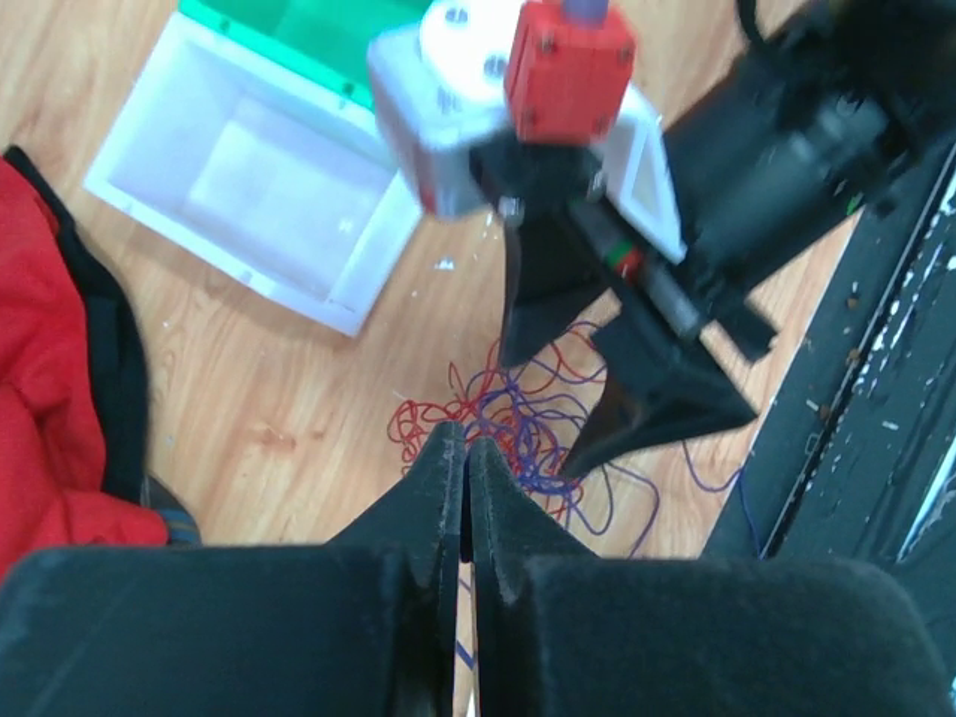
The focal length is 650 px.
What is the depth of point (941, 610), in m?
0.37
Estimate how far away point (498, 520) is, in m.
0.09
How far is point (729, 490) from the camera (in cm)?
39.9
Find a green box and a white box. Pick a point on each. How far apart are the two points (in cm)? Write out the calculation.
Green box: pixel (311, 36), depth ≈ 44.9 cm
White box: pixel (245, 163), depth ≈ 45.5 cm
Gap in the image plane ≈ 10.0 cm
Depth gap = 45.5 - 44.9 = 0.6 cm
Straight-line distance = sqrt(gap in the image plane^2 + depth gap^2) = sqrt(10.0^2 + 0.6^2) = 10.0 cm
